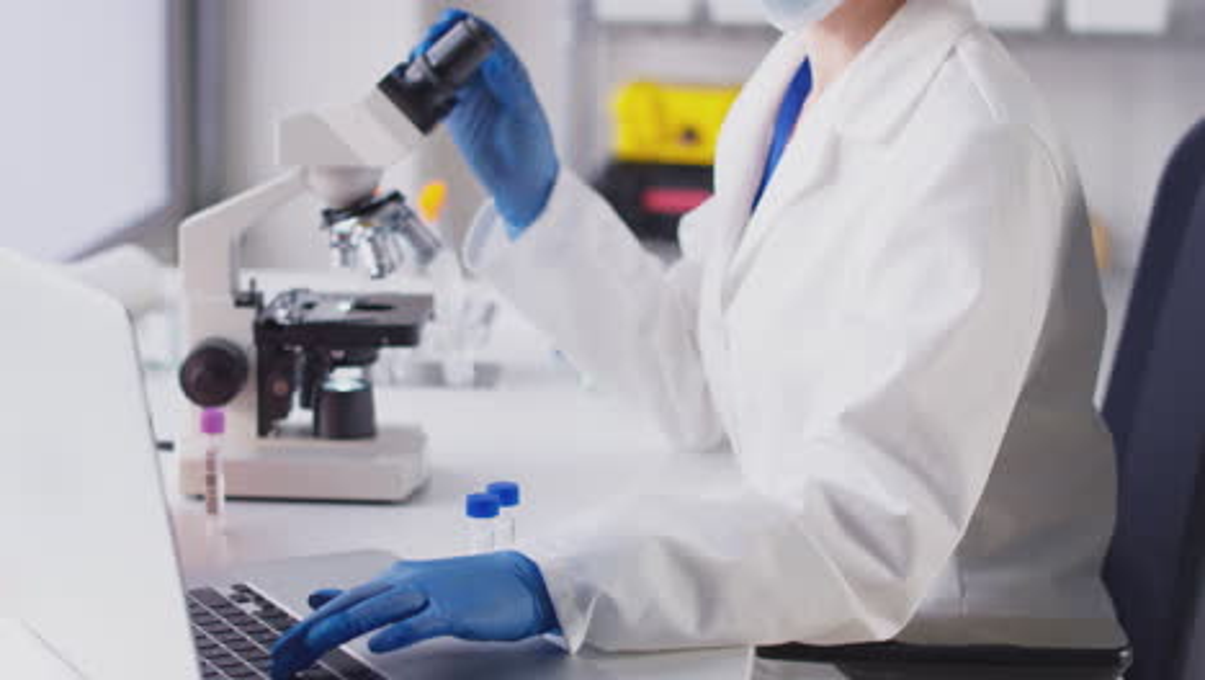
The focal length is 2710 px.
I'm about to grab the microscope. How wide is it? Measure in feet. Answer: 0.6ft
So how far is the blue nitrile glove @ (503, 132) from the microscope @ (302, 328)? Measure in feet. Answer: 0.9ft
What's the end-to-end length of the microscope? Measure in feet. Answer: 1.2ft
